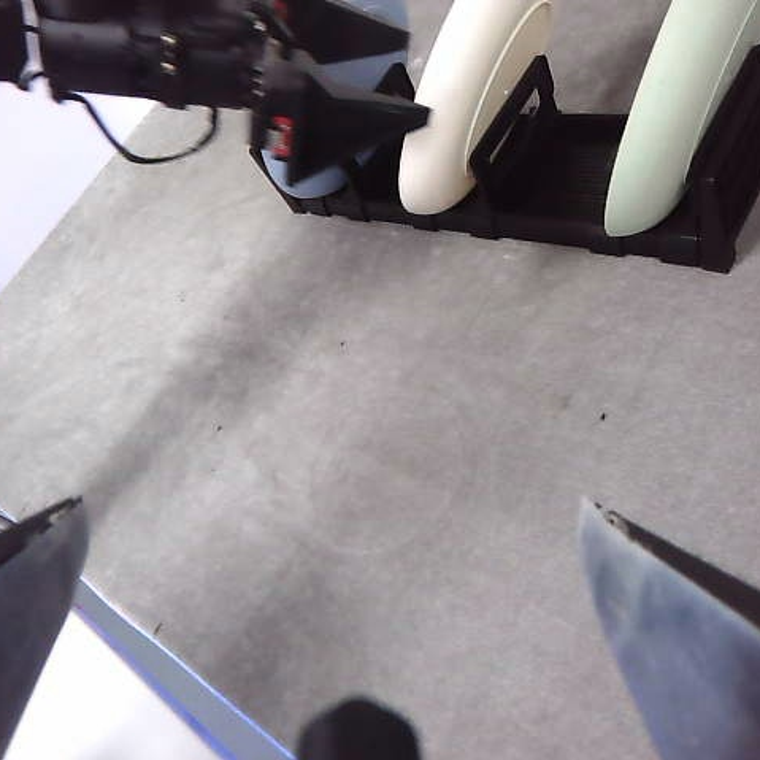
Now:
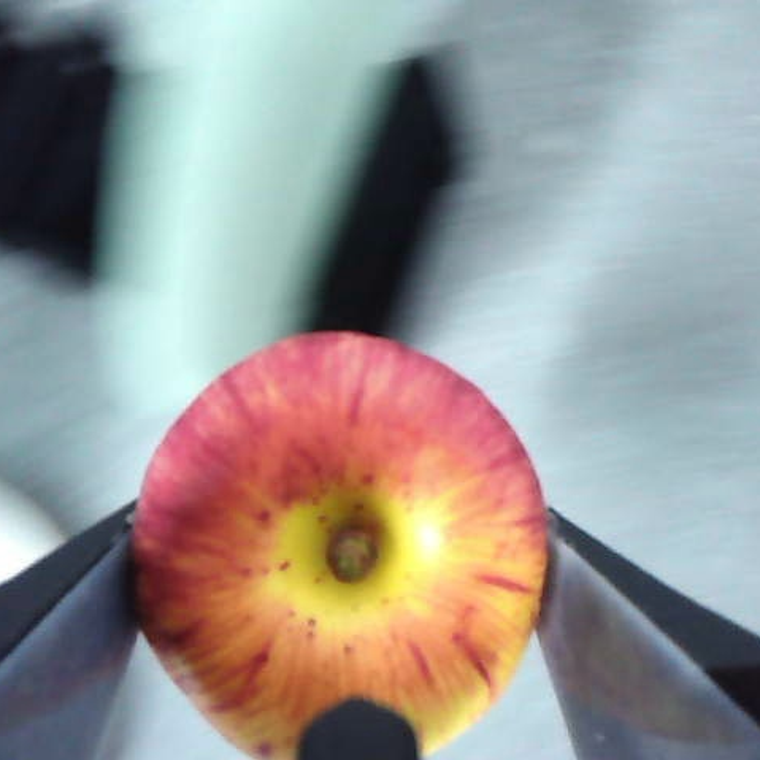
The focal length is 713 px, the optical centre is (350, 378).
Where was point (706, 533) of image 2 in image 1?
out of view
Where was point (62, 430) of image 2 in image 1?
[468, 320]
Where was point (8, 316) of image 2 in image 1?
[430, 263]
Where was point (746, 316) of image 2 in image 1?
out of view
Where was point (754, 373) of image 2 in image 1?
out of view
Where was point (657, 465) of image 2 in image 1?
out of view
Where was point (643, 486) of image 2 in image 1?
out of view
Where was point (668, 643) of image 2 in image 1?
on the gripper
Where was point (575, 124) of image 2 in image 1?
out of view
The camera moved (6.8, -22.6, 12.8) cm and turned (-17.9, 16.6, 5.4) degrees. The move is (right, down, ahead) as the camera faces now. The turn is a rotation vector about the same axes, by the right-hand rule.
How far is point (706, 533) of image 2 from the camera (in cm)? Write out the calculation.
Same point in image 1: out of view, so can't triangulate
Depth by eye ≈ 26.6 cm
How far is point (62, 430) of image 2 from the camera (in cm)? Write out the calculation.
Same point in image 1: (468, 320)
Lens distortion: small
With the camera's turn undone = (468, 320) rotated by (17.9, -16.6, -5.4) degrees = (242, 80)
Shift in y = 80 − 430 = -350 px
Pixels from centre = 80 − 378 = -298 px
Depth = (focal length × move down − pixels from centre × move ahead) / shift = (713 × (-22.6) − (-298) × 12.8) / (-350) = (-16113.8 − (-3814.4)) / (-350) = -12299.4 / (-350) = 35.1 cm
